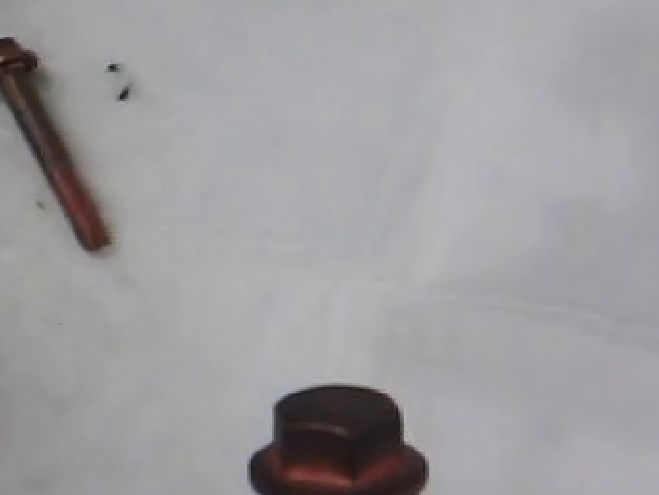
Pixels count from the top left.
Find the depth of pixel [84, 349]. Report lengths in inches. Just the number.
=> 11.5
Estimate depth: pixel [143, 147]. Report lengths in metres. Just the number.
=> 0.302
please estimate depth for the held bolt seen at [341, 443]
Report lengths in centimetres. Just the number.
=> 9.2
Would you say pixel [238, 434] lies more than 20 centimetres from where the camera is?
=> yes
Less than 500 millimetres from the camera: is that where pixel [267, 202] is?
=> yes
